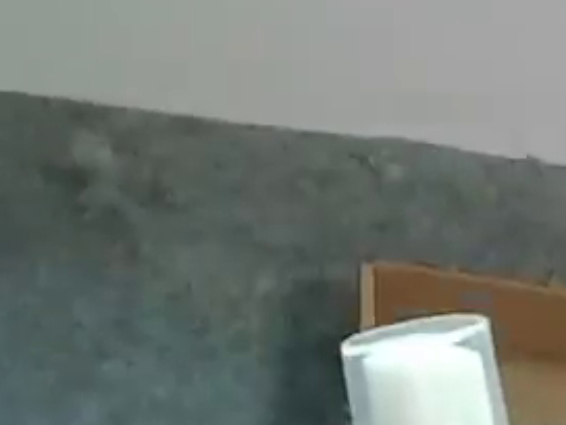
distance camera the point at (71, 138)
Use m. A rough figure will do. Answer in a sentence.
Seen from the camera, the point at (71, 138) lies at a depth of 0.47 metres.
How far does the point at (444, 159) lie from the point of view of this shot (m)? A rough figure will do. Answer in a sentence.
Along the camera's viewing axis, the point at (444, 159) is 0.51 metres out.
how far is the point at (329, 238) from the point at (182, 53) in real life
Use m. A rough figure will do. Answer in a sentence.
A string stretched from the point at (182, 53) to the point at (329, 238) would measure 0.11 metres.
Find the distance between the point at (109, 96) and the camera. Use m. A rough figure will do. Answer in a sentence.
The estimated depth of the point at (109, 96) from the camera is 0.49 metres.
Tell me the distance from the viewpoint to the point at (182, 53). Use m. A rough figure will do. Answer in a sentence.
In this image, the depth of the point at (182, 53) is roughly 0.47 metres.
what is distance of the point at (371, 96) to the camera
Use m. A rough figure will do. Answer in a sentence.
Measured from the camera, the point at (371, 96) is 0.49 metres away.
